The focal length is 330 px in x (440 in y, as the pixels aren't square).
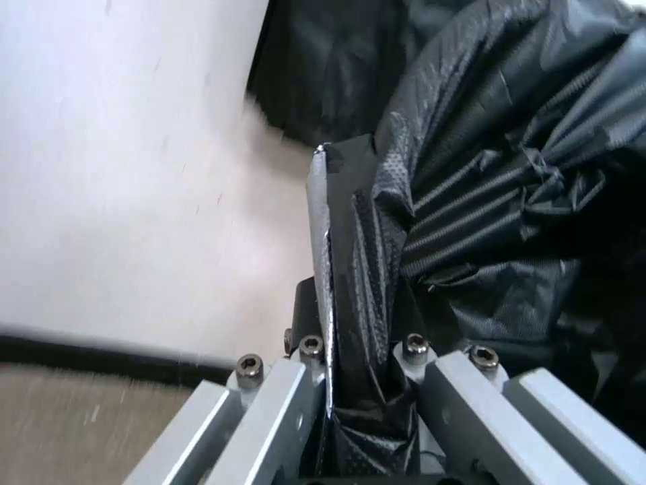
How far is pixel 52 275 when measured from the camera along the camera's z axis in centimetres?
44.7

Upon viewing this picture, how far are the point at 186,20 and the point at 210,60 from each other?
0.125 ft

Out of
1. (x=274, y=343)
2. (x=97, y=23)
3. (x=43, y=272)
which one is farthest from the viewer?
(x=274, y=343)

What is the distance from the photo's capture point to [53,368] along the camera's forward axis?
497 millimetres

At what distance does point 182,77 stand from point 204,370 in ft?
1.20

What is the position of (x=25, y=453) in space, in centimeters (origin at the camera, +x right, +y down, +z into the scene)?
(-38.6, 20.2, 42.2)

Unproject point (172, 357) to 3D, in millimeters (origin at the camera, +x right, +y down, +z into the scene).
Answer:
(-253, 140, 548)

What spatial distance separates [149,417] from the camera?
1.675ft

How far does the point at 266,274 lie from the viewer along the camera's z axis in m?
0.53

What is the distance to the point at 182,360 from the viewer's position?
554 millimetres

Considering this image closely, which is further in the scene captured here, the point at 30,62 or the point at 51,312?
the point at 51,312

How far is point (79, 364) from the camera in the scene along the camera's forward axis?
19.93 inches

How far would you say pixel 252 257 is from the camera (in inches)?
19.96

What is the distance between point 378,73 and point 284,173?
0.543 feet

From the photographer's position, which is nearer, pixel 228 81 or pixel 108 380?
pixel 228 81

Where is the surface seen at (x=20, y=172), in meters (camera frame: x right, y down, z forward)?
(-0.361, -0.066, 0.387)

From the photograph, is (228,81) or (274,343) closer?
(228,81)

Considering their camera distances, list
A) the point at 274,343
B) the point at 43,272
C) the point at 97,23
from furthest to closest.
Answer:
the point at 274,343 > the point at 43,272 > the point at 97,23

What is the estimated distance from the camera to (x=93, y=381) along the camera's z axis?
51.1cm

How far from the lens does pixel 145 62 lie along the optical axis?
1.208 ft

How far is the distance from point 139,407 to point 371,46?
517 millimetres

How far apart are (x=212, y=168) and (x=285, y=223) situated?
12.0 cm
